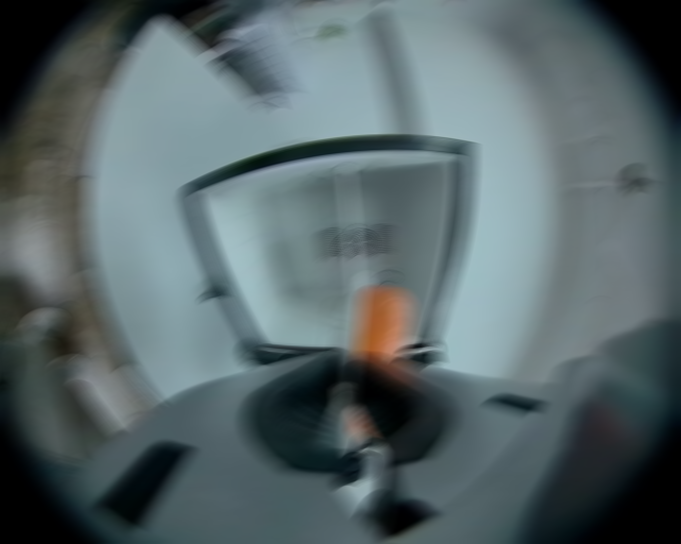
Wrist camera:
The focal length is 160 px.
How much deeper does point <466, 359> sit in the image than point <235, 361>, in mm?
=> About 735 mm.
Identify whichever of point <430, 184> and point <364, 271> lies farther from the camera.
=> Point <364, 271>.
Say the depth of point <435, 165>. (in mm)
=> About 194 mm.
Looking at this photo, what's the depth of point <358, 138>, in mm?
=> About 170 mm.
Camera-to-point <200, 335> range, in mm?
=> About 247 mm.
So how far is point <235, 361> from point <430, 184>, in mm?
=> About 569 mm.
